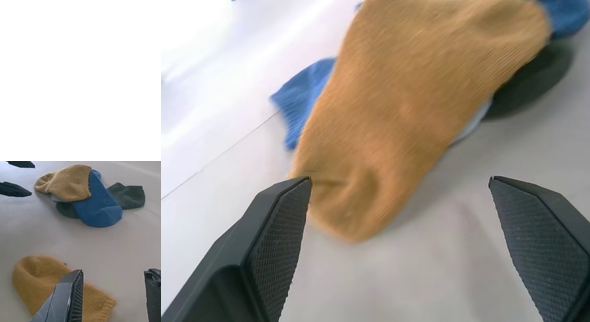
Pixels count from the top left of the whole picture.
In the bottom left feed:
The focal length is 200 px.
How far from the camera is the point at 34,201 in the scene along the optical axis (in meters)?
0.420

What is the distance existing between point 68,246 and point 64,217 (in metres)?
0.078

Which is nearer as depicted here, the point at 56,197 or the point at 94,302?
the point at 94,302

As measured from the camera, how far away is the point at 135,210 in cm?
38.4

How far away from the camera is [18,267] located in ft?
0.889

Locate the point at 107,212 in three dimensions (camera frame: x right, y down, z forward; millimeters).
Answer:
(48, -51, 347)

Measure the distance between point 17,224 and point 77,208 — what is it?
11.2 cm

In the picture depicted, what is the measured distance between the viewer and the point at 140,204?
0.380 m

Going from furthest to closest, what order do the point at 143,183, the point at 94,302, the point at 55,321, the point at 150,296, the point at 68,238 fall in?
the point at 143,183
the point at 68,238
the point at 94,302
the point at 150,296
the point at 55,321

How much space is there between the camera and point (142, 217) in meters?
0.367

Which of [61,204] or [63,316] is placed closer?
[63,316]

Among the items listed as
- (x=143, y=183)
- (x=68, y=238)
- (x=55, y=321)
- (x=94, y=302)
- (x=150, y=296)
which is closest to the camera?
(x=55, y=321)

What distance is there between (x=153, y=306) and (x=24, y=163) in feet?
1.373

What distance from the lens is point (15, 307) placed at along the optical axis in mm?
243

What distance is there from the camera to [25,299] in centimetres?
24.4

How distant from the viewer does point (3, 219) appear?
37.7cm

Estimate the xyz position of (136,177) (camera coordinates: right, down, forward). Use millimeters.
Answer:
(142, -161, 489)

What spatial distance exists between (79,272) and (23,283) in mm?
181

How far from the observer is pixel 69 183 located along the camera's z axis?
1.253 feet

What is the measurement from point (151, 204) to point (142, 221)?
6.6 cm

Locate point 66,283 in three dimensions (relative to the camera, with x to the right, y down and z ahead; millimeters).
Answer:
(-5, 17, 79)

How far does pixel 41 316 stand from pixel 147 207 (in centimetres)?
37.4

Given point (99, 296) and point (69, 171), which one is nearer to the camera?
point (99, 296)
